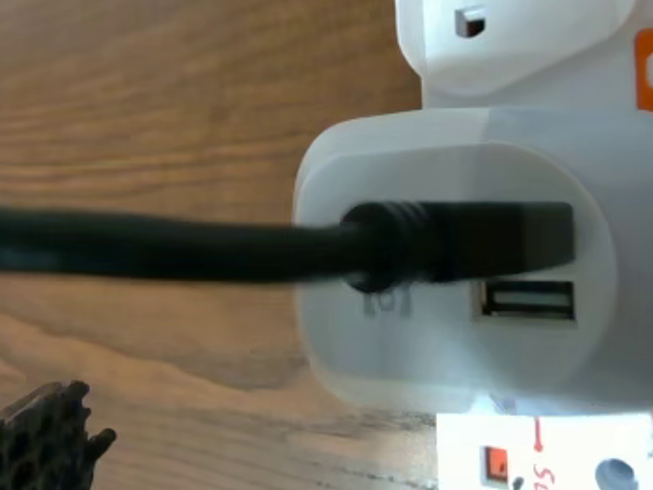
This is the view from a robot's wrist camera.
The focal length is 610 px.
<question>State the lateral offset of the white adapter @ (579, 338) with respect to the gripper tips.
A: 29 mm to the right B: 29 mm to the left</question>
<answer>A</answer>
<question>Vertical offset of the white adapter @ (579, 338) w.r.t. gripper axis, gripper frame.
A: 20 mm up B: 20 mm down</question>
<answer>A</answer>
